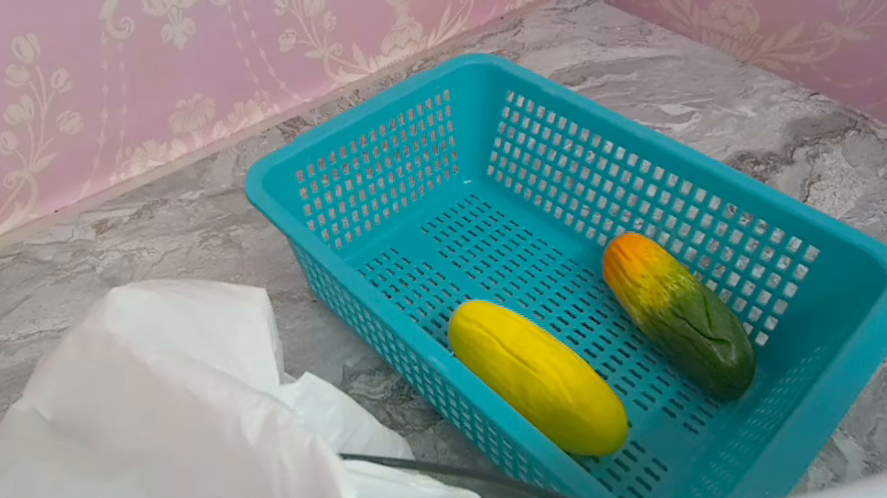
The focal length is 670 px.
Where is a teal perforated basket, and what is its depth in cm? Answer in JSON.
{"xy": [474, 67], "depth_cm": 57.8}
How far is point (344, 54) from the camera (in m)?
0.77
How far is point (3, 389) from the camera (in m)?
0.48
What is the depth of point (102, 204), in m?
0.63
